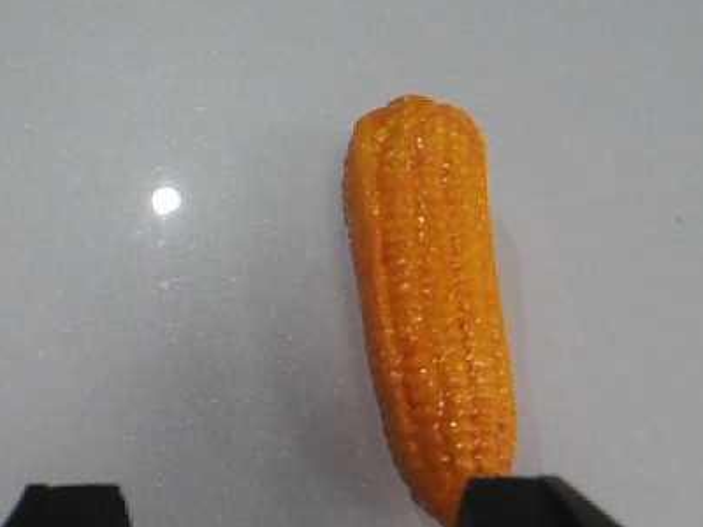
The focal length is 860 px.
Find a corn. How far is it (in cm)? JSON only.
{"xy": [415, 187], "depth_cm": 26.0}
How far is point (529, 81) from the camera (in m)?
0.320
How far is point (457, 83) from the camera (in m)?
0.323
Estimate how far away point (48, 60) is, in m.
0.349
